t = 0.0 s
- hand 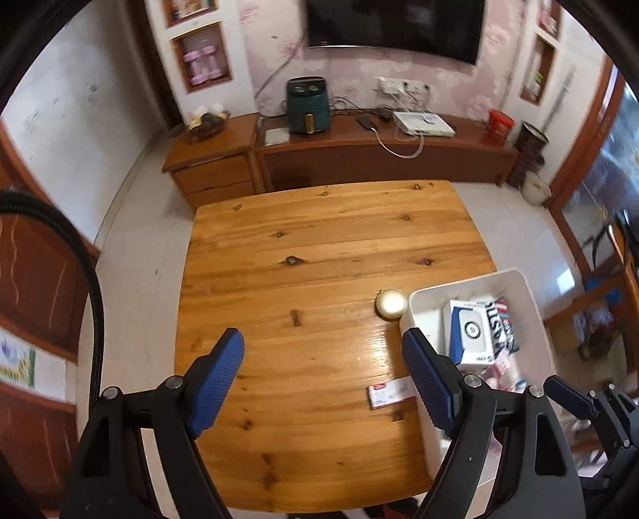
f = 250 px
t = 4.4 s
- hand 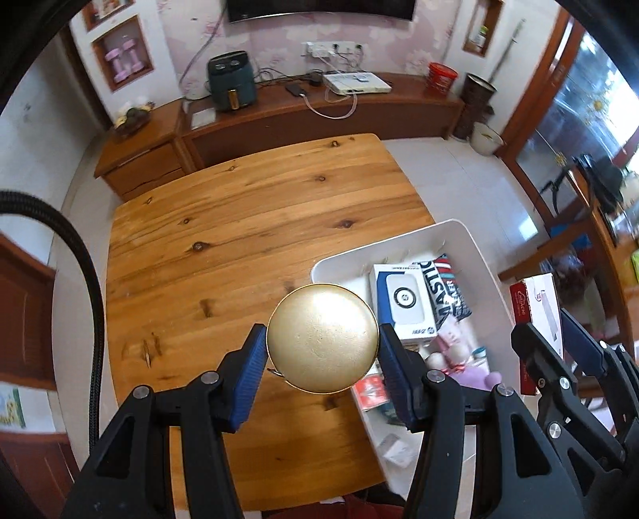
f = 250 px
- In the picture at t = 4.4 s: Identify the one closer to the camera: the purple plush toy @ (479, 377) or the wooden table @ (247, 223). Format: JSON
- {"value": "purple plush toy"}
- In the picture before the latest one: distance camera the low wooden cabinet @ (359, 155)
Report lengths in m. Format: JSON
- {"value_m": 1.231}
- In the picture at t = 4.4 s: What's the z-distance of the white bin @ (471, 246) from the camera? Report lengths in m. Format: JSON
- {"value_m": 0.310}
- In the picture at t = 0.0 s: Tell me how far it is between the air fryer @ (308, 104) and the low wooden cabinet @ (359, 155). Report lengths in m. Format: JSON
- {"value_m": 0.394}
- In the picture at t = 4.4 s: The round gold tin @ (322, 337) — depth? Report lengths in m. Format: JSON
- {"value_m": 0.107}
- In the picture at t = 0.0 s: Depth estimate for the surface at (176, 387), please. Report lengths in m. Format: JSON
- {"value_m": 0.069}
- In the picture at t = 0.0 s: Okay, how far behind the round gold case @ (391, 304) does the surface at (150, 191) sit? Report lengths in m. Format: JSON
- {"value_m": 1.223}
